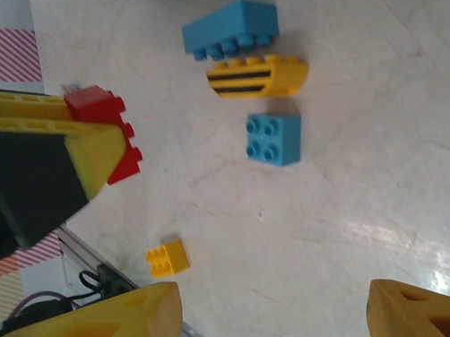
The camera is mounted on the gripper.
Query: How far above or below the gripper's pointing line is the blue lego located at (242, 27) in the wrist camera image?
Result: up by 5.5 cm
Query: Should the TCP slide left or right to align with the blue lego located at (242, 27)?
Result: left
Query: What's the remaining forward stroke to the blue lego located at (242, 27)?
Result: 15.6 cm
